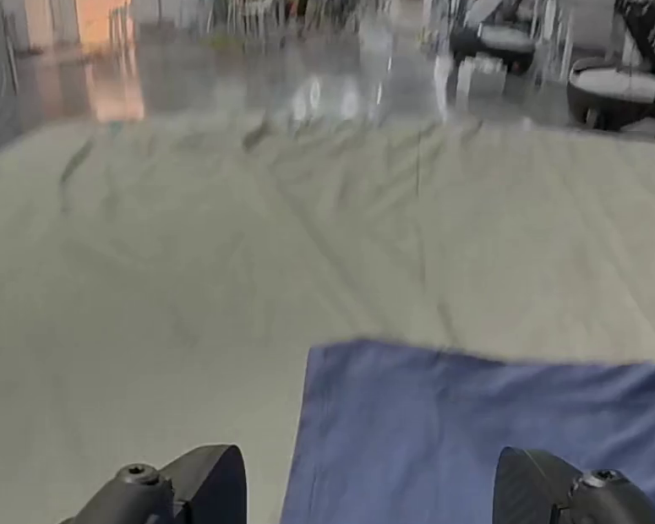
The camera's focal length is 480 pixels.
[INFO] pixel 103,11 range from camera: 610 centimeters
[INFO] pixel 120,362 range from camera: 38 centimeters
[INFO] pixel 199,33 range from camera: 584 centimeters
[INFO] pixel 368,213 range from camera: 58 centimeters
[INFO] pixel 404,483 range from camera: 28 centimeters
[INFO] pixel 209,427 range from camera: 32 centimeters
